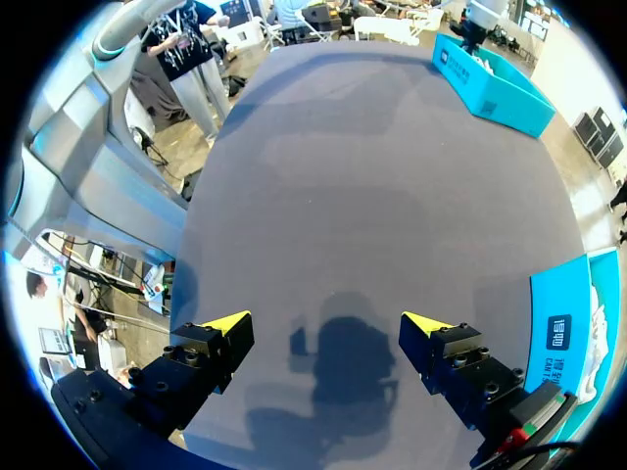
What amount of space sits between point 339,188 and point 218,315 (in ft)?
0.897

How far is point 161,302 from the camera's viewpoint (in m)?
0.718

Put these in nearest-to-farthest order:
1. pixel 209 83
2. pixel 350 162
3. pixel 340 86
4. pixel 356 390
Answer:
pixel 356 390
pixel 350 162
pixel 340 86
pixel 209 83

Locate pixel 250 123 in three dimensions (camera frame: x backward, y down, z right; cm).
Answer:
(-40.2, -27.4, -18.0)

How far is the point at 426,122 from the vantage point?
35.1cm

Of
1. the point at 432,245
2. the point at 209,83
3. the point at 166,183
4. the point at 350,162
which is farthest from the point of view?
the point at 209,83

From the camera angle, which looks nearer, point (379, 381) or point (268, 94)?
point (379, 381)

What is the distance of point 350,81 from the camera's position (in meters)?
0.426

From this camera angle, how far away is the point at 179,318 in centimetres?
27.1

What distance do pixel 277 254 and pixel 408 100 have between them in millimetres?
453

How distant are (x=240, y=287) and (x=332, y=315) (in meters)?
0.140

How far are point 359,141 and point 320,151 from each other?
73 mm

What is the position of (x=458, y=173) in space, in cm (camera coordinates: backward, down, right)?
(-30.4, -12.1, 23.6)

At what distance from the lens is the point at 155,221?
1.626 ft

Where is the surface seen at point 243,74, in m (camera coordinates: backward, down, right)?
(-1.974, -2.290, -1.155)

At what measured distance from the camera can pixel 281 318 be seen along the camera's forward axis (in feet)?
0.854

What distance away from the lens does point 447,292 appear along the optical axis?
0.247 metres

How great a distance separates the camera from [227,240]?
0.308m

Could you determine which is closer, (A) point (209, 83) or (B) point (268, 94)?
(B) point (268, 94)

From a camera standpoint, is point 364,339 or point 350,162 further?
point 350,162

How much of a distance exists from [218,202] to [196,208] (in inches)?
2.23

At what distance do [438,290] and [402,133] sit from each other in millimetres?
293

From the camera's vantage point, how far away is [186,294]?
28.4 cm
